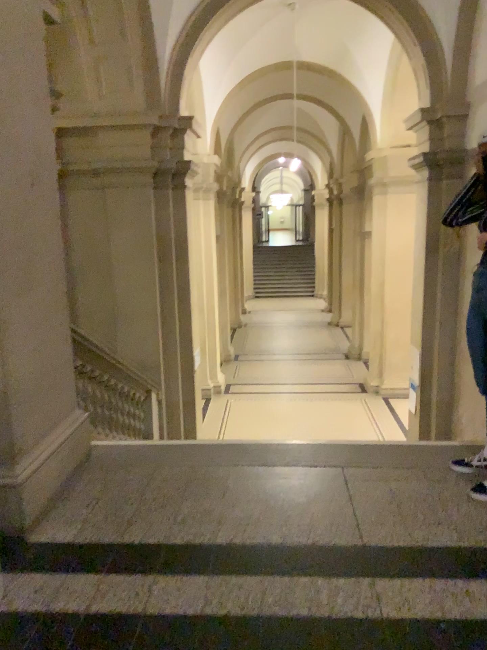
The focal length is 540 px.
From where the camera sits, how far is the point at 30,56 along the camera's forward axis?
2432 millimetres

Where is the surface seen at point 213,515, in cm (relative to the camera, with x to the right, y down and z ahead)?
(-13, 88, 239)

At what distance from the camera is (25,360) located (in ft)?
7.70

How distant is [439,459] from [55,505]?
1948 mm

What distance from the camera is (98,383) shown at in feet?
15.2

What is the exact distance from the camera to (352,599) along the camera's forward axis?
1.84 meters

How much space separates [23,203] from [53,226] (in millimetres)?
343

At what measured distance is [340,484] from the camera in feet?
8.71

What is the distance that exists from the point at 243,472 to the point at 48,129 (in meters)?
2.00

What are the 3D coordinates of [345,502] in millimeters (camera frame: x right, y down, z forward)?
(474, 853, 2477)

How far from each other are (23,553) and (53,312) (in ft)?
3.66

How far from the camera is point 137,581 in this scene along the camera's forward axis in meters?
1.95

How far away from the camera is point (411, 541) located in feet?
7.11

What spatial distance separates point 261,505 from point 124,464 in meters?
0.84

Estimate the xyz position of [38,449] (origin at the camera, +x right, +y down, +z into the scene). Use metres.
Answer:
(-0.93, 0.60, 2.44)

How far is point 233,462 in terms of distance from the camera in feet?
9.53

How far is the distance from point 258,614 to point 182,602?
27 centimetres

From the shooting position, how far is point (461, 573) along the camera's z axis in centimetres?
197
